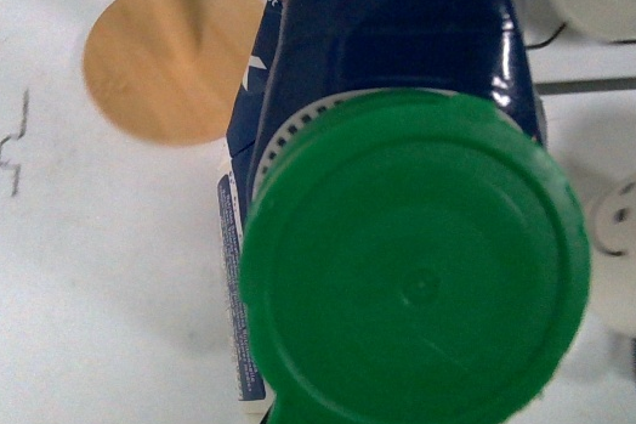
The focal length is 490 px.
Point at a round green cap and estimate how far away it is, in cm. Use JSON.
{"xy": [414, 258], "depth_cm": 5.7}
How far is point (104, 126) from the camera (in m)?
0.300
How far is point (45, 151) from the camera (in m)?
0.294
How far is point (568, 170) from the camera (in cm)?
29.0
